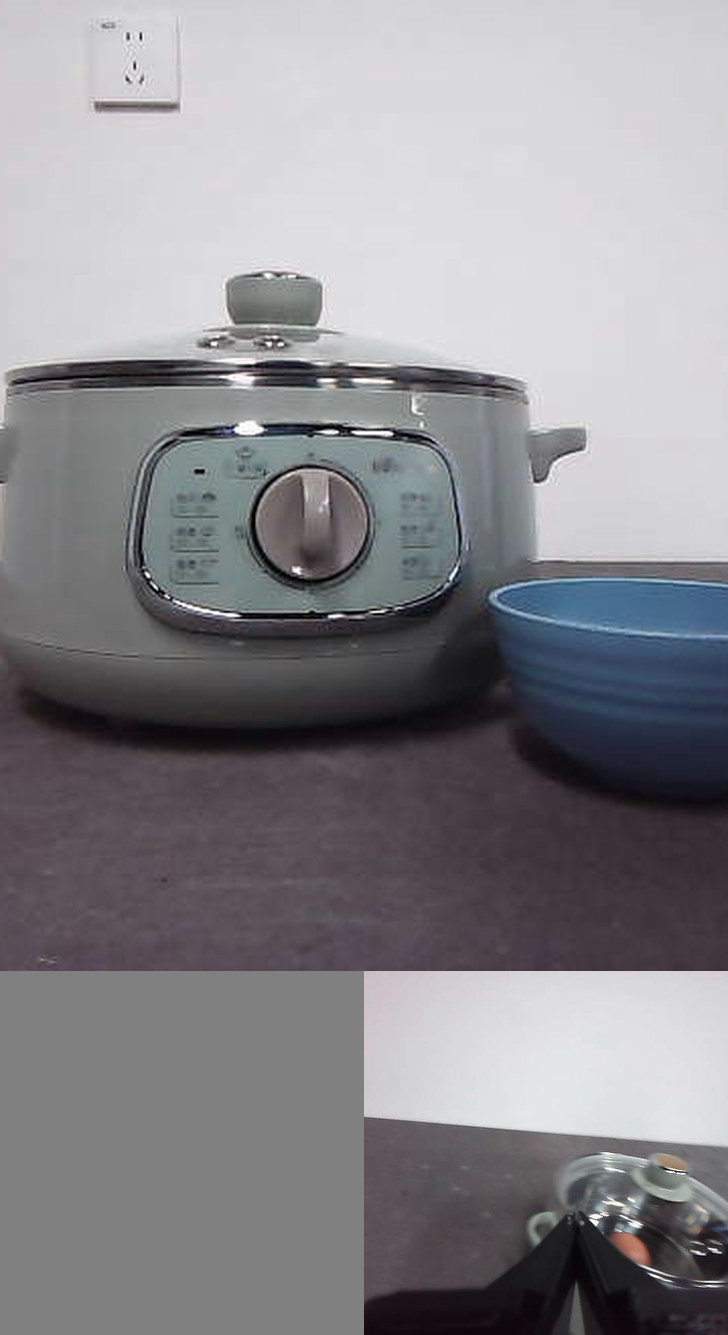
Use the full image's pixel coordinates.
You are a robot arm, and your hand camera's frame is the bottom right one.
Query: In the direction the fingers point, how far is the brown egg seen at <631, 1248> ahead of the jaws?
Result: Something like 231mm.
Query: Which way should you move, and how far in each direction, so you point directly at the brown egg seen at <631, 1248>?
Result: 68mm right and 178mm down.
Query: Does the steamer seen at <543, 1225> lie left or right of the jaws?
Result: Left!
Query: How far must the end effector move forward until its tips are level with the steamer seen at <543, 1225>?
Result: 199mm from the fingertips.
